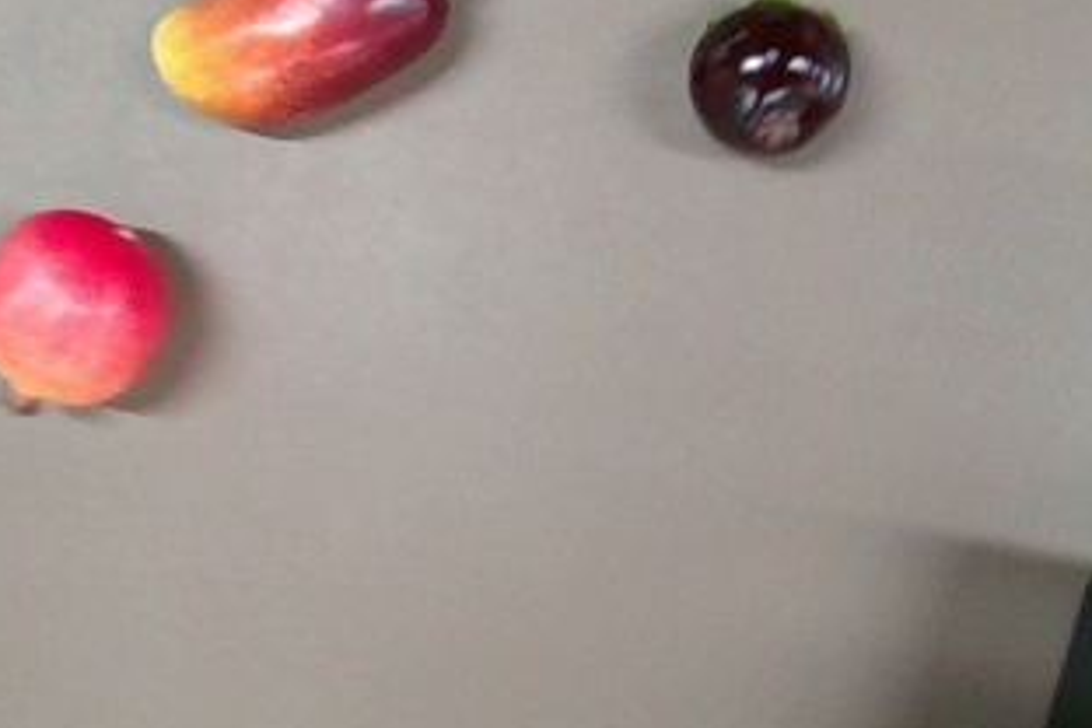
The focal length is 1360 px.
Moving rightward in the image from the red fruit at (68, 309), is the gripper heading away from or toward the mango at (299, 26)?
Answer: Toward.
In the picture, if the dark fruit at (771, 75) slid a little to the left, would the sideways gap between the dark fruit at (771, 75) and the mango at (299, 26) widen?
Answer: No.
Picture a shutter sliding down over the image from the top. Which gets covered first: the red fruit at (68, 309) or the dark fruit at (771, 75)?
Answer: The dark fruit.
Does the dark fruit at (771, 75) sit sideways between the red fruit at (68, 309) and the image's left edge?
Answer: No.
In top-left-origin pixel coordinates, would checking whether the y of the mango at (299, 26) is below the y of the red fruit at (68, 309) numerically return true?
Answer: Yes.
